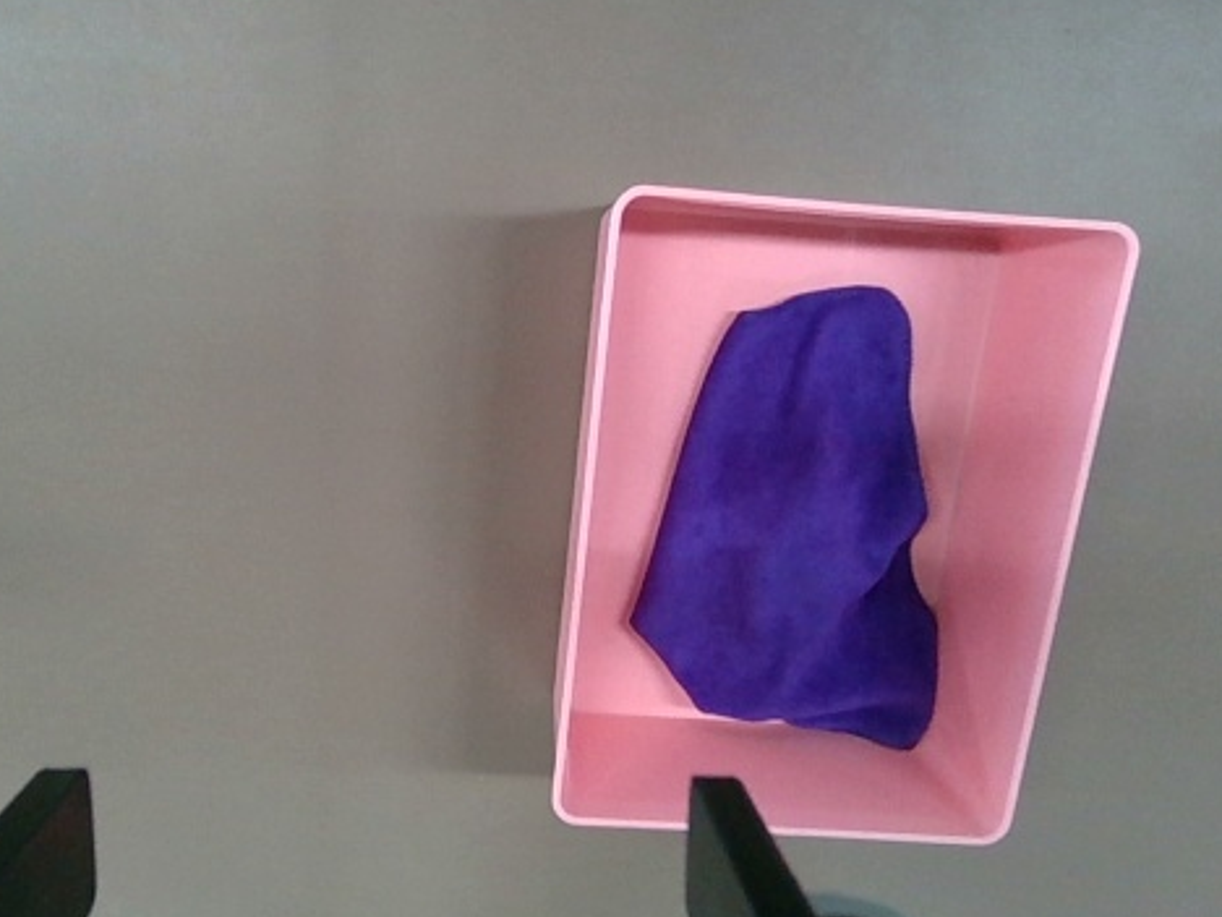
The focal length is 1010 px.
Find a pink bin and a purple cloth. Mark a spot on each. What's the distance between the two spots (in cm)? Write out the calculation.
Pink bin: at (1017, 505), depth ≈ 52.4 cm
Purple cloth: at (802, 518), depth ≈ 56.3 cm
Offset across the image ≈ 10.0 cm
Depth offset = 56.3 - 52.4 = 3.9 cm
Total distance = √(offset across the image² + depth offset²) = √(10.0² + 3.9²) = 10.7 cm
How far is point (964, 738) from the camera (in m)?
0.56
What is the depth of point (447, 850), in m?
0.64
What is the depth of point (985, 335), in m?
0.56
